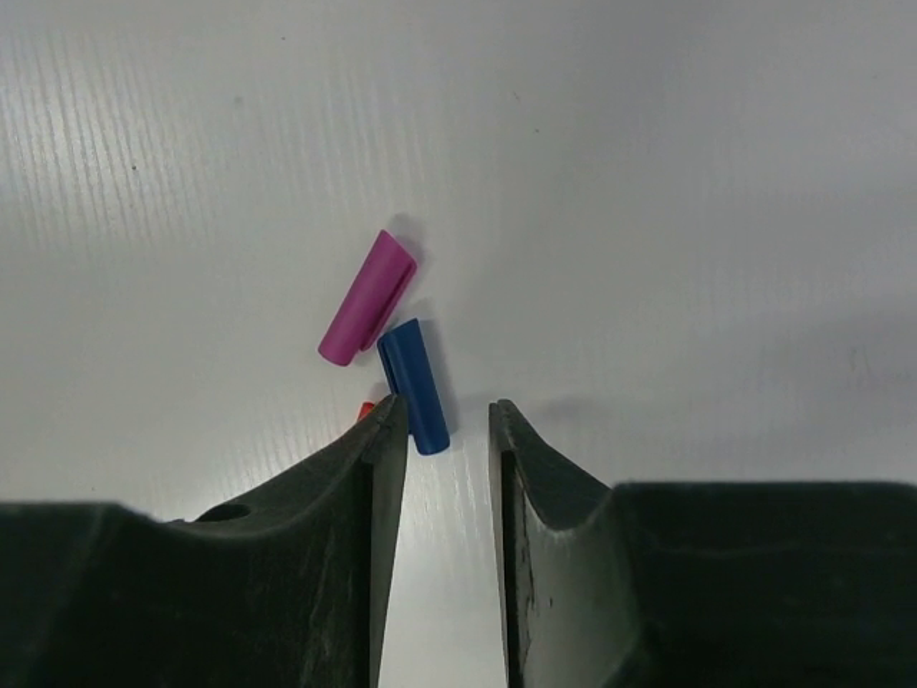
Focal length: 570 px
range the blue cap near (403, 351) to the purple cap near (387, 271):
1 inch.
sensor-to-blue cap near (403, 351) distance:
7 inches.
